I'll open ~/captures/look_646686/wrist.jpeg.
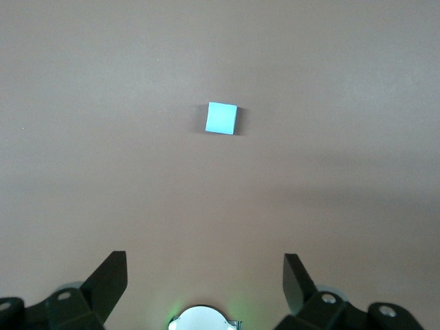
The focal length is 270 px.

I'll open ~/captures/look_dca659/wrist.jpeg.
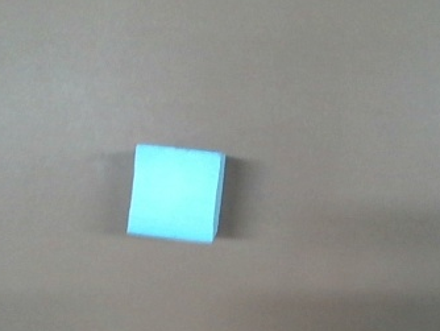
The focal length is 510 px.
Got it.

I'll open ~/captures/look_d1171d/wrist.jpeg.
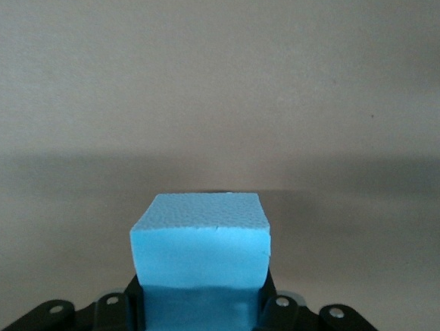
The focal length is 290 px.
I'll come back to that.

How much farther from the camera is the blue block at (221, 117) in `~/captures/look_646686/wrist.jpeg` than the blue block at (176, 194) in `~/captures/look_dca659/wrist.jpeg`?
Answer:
22.0 centimetres
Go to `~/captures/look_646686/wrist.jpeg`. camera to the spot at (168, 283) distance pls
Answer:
Around 71.1 centimetres
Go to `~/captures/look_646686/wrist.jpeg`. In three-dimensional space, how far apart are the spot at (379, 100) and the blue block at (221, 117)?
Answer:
Around 35.5 centimetres
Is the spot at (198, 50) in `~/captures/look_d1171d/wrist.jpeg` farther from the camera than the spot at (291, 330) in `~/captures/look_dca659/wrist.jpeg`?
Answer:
No
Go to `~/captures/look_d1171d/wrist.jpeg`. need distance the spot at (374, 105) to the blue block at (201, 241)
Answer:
Around 16.7 centimetres
